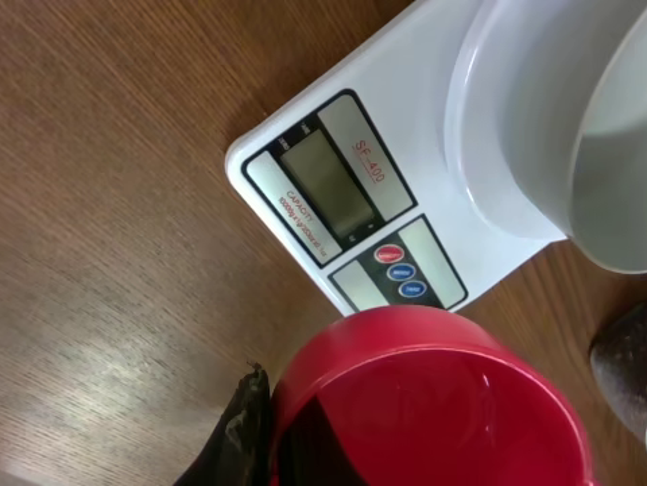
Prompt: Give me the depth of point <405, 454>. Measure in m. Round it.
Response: Approximately 0.12m

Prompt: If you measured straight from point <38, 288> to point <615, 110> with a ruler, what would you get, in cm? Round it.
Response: Approximately 27cm

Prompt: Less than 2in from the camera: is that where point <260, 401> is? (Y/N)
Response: N

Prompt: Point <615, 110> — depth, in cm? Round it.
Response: Approximately 20cm

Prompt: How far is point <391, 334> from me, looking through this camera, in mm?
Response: Approximately 87mm

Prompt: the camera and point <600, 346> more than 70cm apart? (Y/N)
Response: N

